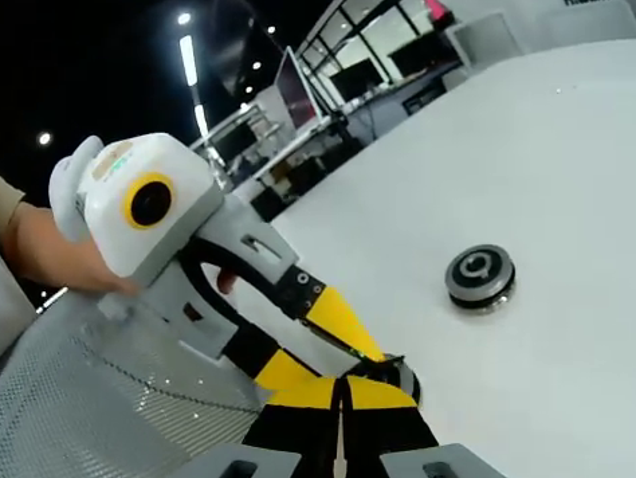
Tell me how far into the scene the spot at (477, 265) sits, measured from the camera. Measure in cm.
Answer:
15
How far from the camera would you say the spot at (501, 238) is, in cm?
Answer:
17
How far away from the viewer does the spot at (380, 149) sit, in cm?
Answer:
61
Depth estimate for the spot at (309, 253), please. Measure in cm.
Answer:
38
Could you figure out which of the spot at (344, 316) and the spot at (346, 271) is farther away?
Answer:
spot at (346, 271)
